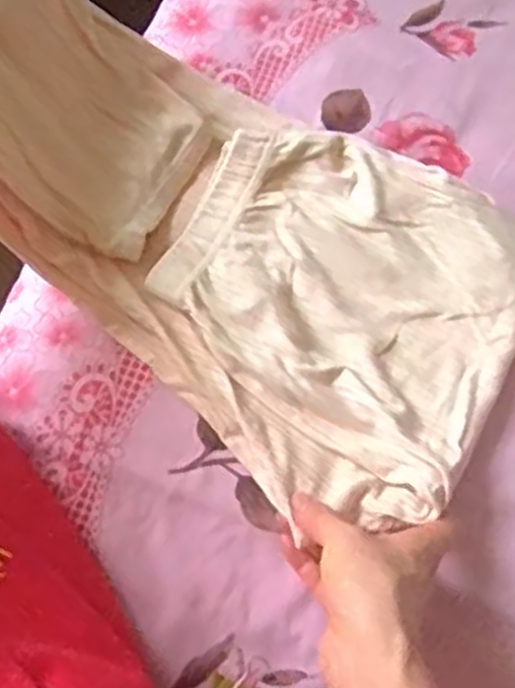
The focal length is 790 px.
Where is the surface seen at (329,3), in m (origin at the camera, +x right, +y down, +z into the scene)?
(0.063, -0.294, 0.669)

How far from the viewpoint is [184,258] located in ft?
1.849

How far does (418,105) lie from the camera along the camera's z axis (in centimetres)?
65.0

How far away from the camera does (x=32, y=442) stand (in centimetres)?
54.5

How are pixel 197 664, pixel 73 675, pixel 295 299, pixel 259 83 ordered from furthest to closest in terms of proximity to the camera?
pixel 259 83 → pixel 295 299 → pixel 197 664 → pixel 73 675

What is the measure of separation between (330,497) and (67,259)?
0.794 feet

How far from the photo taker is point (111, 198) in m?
0.562

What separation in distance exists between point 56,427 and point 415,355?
0.259 m

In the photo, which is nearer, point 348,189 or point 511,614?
point 511,614

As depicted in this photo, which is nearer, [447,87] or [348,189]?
[348,189]

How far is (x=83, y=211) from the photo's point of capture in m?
0.549

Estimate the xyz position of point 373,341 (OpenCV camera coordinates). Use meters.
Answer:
(0.083, -0.002, 0.573)

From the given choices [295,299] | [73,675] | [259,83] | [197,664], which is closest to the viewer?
[73,675]

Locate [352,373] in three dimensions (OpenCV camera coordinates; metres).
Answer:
(0.066, 0.020, 0.558)

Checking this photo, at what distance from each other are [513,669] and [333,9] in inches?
20.50

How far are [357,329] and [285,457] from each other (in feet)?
0.356

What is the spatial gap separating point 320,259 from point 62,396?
0.211 metres

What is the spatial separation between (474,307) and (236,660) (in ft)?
0.958

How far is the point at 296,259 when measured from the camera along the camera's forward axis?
57.7cm

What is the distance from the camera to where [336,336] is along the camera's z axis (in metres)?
0.571

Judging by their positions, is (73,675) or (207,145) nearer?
(73,675)

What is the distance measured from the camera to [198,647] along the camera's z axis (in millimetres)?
518

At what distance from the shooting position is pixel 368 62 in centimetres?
65.3
